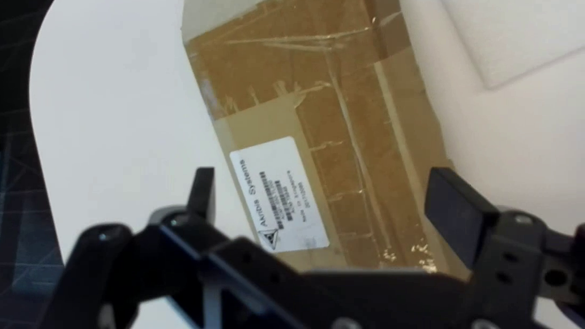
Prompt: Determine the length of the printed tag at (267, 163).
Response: 2.9 inches

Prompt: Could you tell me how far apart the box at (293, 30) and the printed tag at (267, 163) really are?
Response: 3.3 inches

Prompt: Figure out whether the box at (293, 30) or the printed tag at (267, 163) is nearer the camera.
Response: the box

